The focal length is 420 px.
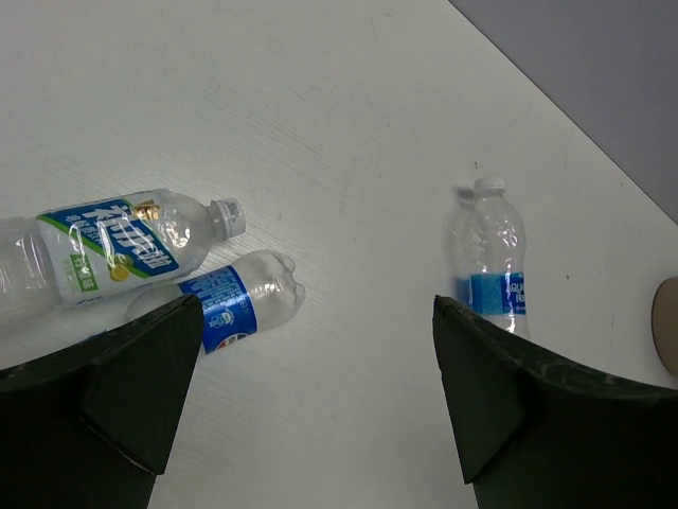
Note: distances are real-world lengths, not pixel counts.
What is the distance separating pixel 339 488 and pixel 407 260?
228mm

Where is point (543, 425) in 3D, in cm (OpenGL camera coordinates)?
(3.8, -3.0, -7.3)

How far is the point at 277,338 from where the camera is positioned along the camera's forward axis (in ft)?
1.202

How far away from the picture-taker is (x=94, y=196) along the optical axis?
314 millimetres

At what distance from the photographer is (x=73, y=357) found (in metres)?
0.086

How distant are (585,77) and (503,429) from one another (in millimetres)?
591

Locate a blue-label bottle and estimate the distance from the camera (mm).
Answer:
(228,302), 294 mm

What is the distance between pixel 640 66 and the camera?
1.604 feet

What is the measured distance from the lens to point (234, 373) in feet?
1.138

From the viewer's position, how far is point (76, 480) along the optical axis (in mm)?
77

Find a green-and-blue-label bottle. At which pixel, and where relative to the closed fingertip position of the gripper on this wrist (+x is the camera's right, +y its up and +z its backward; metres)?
(106, 239), offset (-0.134, 0.029, -0.108)

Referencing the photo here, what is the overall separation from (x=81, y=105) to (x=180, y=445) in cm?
27.4

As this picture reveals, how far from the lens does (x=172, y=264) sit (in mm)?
278

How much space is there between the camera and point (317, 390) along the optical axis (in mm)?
378

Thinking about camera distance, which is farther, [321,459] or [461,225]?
[461,225]

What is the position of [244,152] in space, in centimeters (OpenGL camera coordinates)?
(-7.7, 9.5, -37.1)

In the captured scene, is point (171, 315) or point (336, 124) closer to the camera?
point (171, 315)

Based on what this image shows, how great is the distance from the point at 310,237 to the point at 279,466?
20.3 cm
